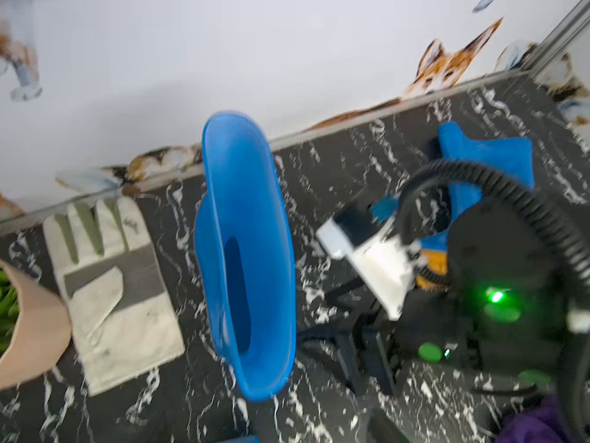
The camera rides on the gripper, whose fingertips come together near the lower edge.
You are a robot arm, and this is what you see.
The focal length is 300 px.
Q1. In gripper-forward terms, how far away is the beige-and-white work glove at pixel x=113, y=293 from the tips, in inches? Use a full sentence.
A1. The fingertips would come level with the beige-and-white work glove at pixel x=113, y=293 after a forward move of 11.4 inches.

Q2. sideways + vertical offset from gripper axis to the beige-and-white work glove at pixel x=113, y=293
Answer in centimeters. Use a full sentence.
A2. To center the beige-and-white work glove at pixel x=113, y=293 on the tool axis, the gripper moves 22.2 centimeters left and 14.1 centimeters down.

